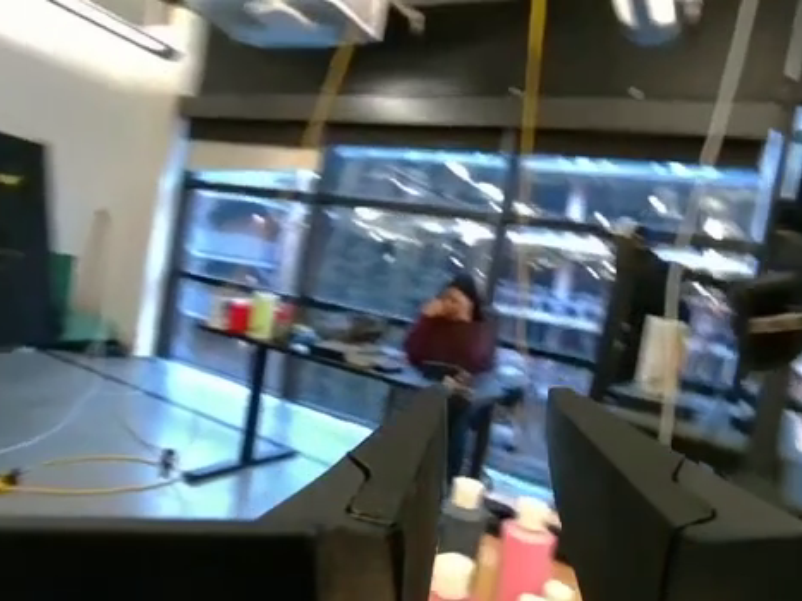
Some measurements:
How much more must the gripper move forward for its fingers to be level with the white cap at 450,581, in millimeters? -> 204 mm
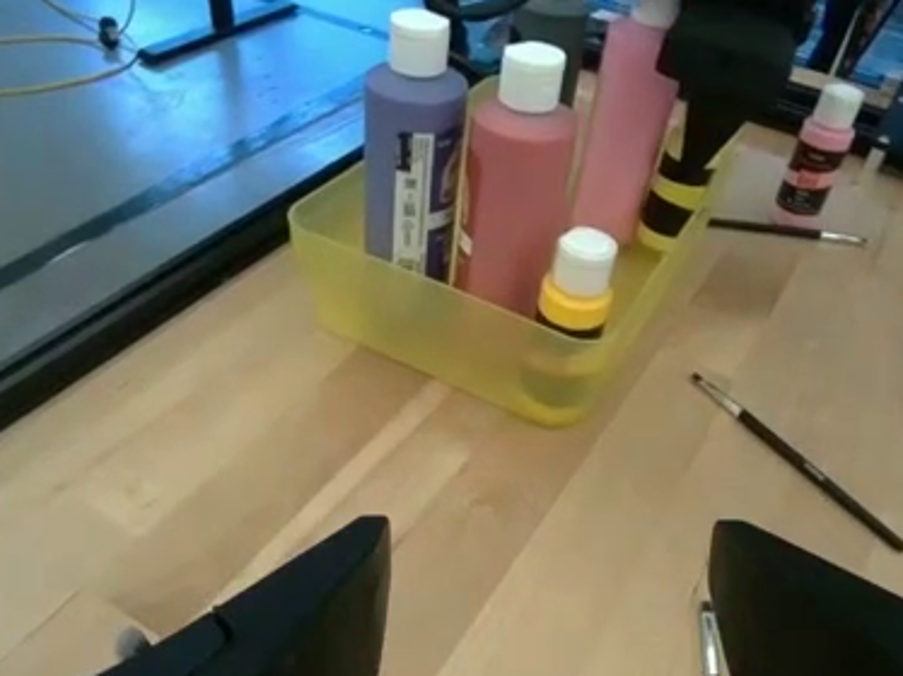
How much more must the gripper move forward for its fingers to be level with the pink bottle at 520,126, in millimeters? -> 269 mm
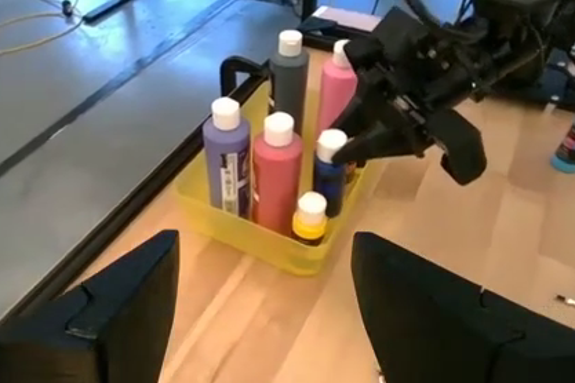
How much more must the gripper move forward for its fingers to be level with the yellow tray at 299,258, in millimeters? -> 306 mm
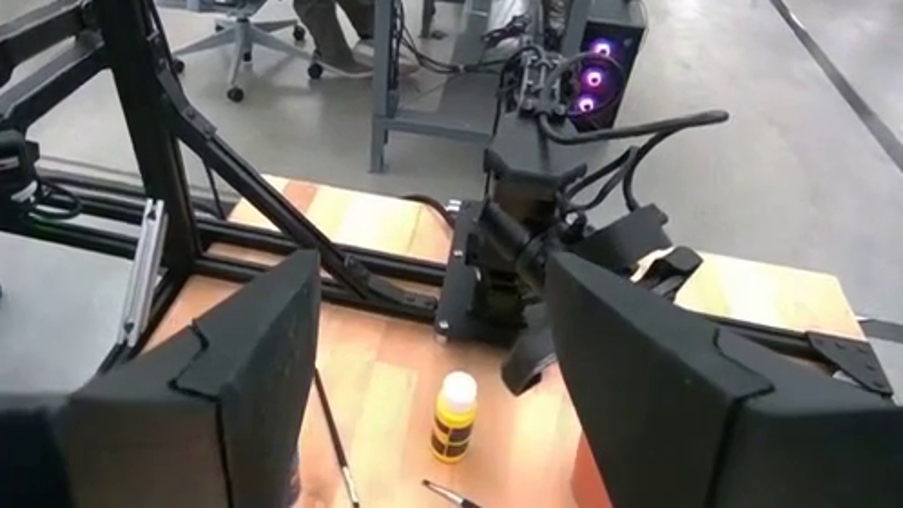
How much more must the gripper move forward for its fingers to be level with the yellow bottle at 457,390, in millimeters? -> 283 mm
